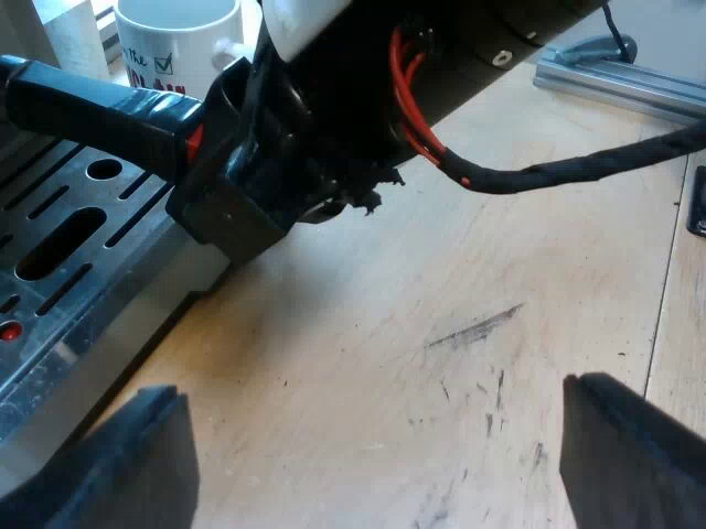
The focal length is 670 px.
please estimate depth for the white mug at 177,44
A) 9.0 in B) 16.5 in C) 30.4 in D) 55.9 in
B)
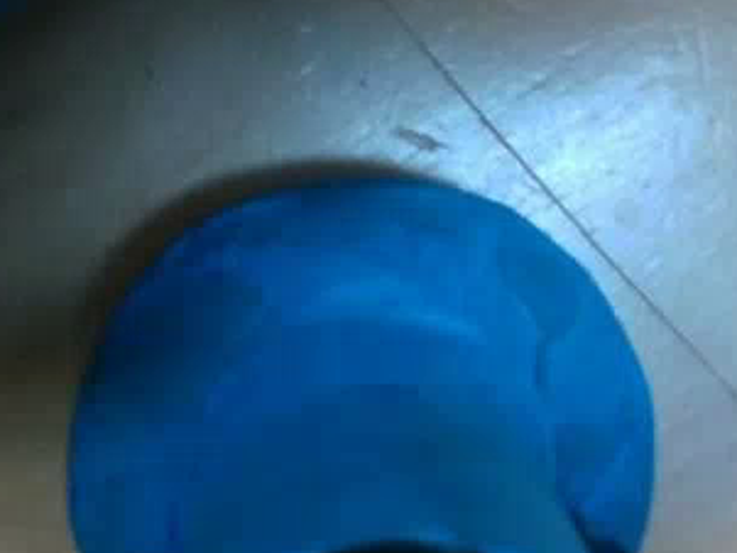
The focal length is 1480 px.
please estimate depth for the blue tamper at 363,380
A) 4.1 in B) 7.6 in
A)
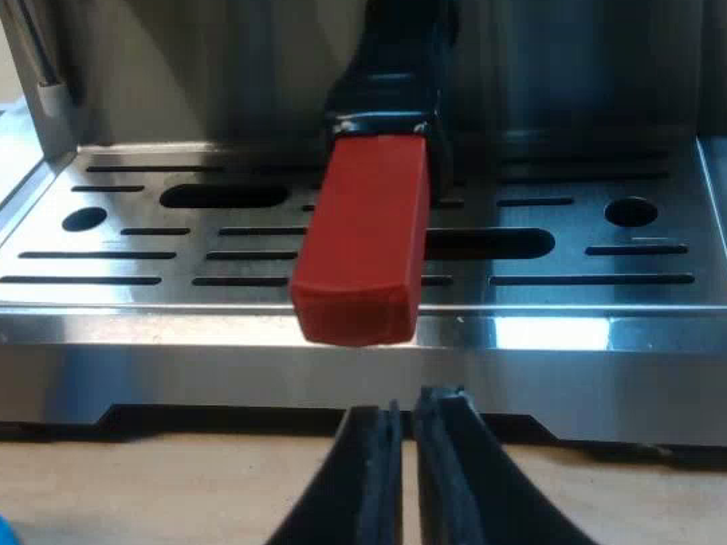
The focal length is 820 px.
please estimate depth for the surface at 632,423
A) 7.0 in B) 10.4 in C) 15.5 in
B)
